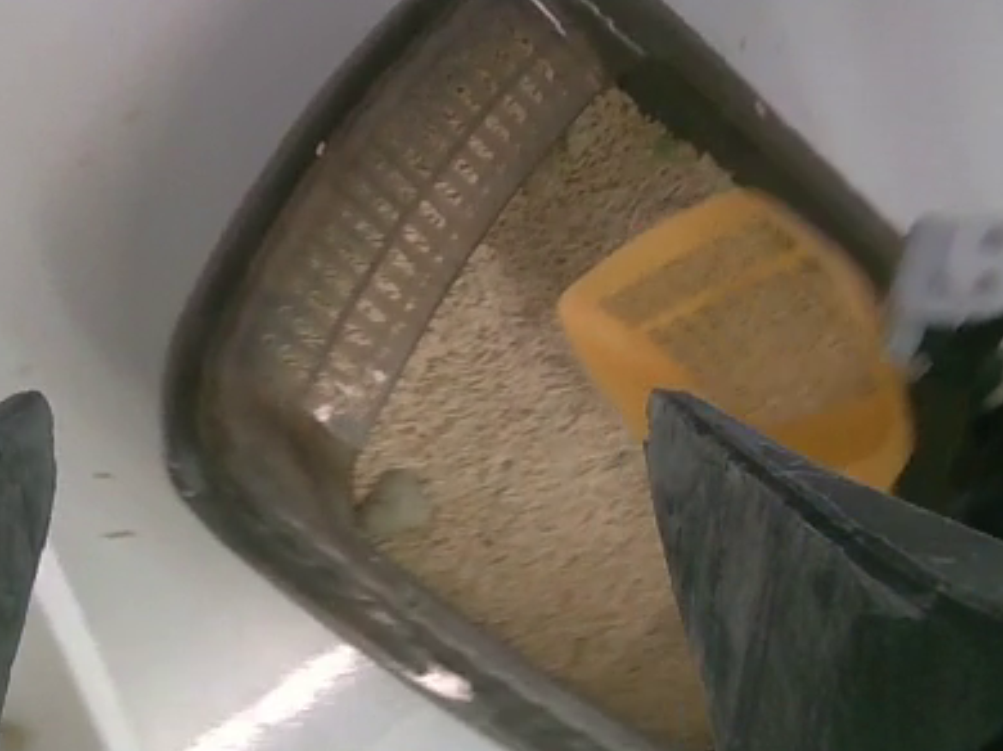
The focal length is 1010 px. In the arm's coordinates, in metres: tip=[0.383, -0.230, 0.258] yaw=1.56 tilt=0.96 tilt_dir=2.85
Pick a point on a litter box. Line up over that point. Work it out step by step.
Litter box: at (330, 276)
Where the gripper would land: (120, 362)
Error right in the picture ~ 0.059 m
Error up in the picture ~ 0.030 m
Picture right, in the arm's axes = (cos(yaw), sin(yaw)) = (cos(1.56), sin(1.56)) = (0.011, 1.000)
Picture up, in the arm's axes = (-sin(yaw), cos(yaw)) = (-1.000, 0.011)
Move = error right * picture right + error up * picture up = 0.059 * (0.011, 1.000) + 0.030 * (-1.000, 0.011) = (-0.029, 0.059) m
Goal = tip + move = (0.383, -0.230) + (-0.029, 0.059) = (0.354, -0.171) m
Length of the move = sqrt((-0.029)**2 + 0.059**2) = 0.066 m
Already lined up (within 0.02 m)? 0.066 >= 0.02, so no
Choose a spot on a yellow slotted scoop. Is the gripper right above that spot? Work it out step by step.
Yellow slotted scoop: at (729, 304)
Where the gripper would land: (120, 362)
Error right in the picture ~ 0.192 m
Error up in the picture ~ 0.020 m
Picture right, in the arm's axes = (cos(yaw), sin(yaw)) = (cos(1.56), sin(1.56)) = (0.011, 1.000)
Picture up, in the arm's axes = (-sin(yaw), cos(yaw)) = (-1.000, 0.011)
Move = error right * picture right + error up * picture up = 0.192 * (0.011, 1.000) + 0.020 * (-1.000, 0.011) = (-0.018, 0.192) m
Goal = tip + move = (0.383, -0.230) + (-0.018, 0.192) = (0.365, -0.038) m
Length of the move = sqrt((-0.018)**2 + 0.192**2) = 0.193 m
Lined up (within 0.02 m)? 0.193 >= 0.02, so no
